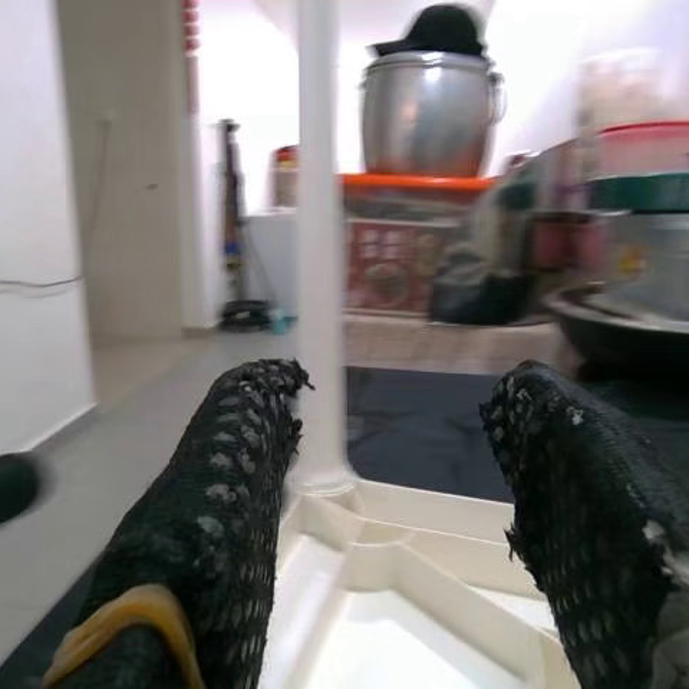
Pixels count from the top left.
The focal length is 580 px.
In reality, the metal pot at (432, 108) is 279 millimeters wide.
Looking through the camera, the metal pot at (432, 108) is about 1090 millimeters away.
